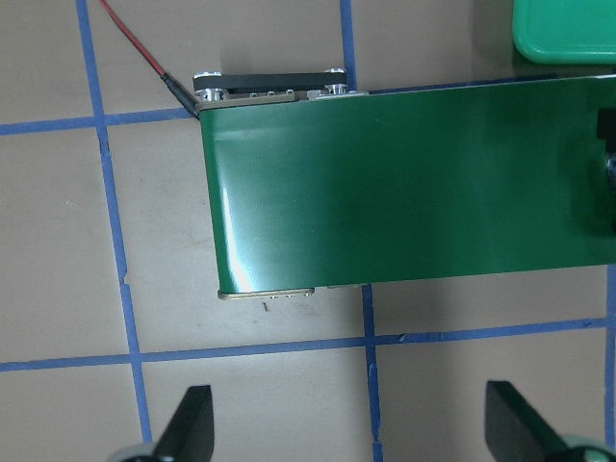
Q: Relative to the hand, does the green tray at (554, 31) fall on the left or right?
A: right
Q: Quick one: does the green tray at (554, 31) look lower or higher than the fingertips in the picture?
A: higher
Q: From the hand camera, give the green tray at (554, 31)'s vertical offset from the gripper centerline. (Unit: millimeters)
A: 210 mm up
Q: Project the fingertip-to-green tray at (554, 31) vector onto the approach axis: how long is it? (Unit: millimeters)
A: 266 mm
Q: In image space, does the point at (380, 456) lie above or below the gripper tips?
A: below
